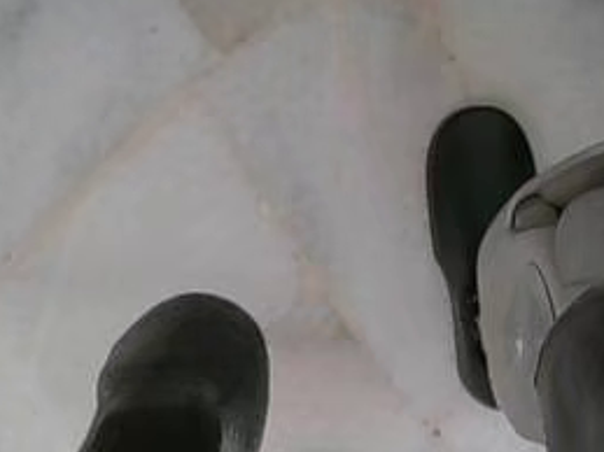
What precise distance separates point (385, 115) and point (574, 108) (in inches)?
4.55

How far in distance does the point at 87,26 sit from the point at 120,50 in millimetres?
24

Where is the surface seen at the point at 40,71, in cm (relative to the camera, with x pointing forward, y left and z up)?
(59.5, 16.0, 9.4)

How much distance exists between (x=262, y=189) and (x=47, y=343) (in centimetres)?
17.2

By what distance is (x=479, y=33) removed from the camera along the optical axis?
0.58 m

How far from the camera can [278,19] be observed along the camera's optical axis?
58.2cm

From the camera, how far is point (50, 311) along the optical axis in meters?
0.61

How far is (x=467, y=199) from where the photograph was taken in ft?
1.86

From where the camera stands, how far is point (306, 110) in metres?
0.59

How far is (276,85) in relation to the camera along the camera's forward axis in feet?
1.92

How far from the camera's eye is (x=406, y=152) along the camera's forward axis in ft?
1.92

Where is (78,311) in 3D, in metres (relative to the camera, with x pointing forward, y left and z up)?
(0.606, 0.143, -0.056)

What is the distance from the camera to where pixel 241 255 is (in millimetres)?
596

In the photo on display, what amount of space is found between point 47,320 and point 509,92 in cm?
32.5

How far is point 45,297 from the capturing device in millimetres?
607

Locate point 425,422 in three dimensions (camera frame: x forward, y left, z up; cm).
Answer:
(59.7, -8.1, -12.8)
